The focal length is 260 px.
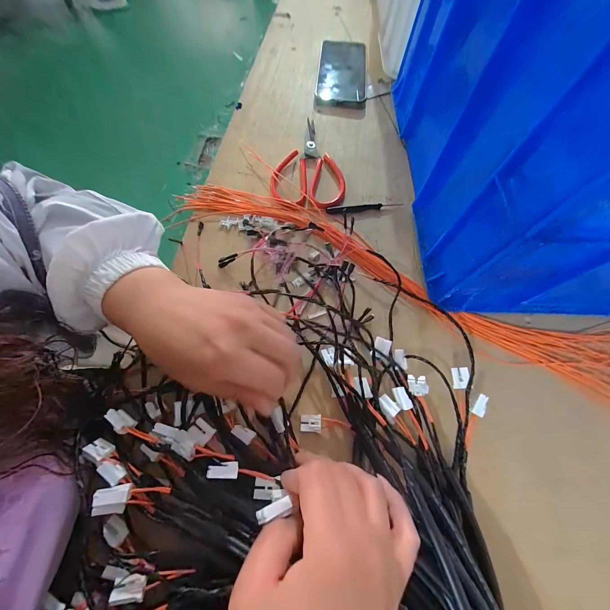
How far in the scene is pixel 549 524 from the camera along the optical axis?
8.60 inches

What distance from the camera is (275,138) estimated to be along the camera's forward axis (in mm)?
371

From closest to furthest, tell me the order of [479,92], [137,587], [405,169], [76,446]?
[137,587], [76,446], [479,92], [405,169]

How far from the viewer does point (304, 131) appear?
38.6cm

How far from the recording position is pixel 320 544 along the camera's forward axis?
0.128 meters

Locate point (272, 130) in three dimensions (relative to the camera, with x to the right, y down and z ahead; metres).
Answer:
(-0.047, -0.253, 0.378)

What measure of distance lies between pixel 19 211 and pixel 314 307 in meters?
0.258

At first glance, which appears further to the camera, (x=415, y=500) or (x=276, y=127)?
(x=276, y=127)

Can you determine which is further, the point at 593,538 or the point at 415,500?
the point at 593,538

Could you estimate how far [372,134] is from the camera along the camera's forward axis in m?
0.375

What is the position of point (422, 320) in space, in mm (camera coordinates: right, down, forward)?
(124, 16, 274)

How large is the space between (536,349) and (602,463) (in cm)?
10.6

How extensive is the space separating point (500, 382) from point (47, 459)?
1.210ft

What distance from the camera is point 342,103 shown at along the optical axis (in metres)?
0.404

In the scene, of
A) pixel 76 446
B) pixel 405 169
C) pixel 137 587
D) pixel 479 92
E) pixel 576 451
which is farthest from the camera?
pixel 405 169

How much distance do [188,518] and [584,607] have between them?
0.300 metres

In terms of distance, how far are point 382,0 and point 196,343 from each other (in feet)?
2.117

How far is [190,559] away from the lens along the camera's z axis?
0.175 meters

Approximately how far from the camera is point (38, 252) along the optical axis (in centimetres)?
21.4

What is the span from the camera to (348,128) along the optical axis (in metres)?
0.378

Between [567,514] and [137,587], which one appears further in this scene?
[567,514]

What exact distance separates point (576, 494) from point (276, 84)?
2.006 ft

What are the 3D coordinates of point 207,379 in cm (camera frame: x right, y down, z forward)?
(-6.4, 4.8, 17.0)
